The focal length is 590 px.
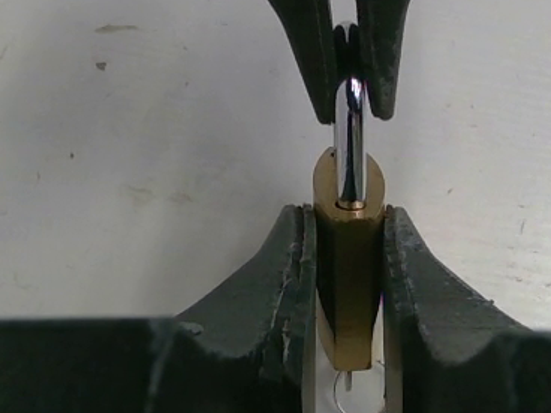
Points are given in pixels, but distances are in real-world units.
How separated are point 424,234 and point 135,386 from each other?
0.153 metres

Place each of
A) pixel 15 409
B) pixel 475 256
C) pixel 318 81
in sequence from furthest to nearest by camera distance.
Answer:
pixel 475 256 > pixel 318 81 > pixel 15 409

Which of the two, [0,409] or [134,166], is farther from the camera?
[134,166]

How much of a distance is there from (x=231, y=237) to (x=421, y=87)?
0.083 meters

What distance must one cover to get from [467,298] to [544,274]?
10.3 cm

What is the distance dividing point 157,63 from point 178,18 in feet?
0.067

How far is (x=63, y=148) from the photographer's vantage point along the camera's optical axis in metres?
0.204

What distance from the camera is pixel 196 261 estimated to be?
18.6 centimetres

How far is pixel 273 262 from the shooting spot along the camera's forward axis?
0.347 ft

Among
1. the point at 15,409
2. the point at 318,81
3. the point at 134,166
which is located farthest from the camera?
the point at 134,166

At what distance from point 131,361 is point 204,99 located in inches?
6.85

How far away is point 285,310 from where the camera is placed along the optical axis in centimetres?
8.6

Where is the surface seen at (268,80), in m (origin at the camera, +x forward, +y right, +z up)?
(0.206, -0.002, 0.045)

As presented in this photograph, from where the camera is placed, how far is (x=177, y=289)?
0.602 ft

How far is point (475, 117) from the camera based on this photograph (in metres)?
0.194

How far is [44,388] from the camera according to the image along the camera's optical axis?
3.5 cm

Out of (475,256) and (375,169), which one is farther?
(475,256)

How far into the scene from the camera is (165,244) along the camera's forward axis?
0.189m

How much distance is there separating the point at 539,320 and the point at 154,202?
124 mm

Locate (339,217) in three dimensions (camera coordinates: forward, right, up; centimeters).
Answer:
(12.9, 1.4, -0.2)

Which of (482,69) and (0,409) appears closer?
(0,409)

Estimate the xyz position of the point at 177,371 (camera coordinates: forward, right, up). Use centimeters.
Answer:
(4.5, -0.7, -1.2)

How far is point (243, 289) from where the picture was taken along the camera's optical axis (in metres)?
0.094
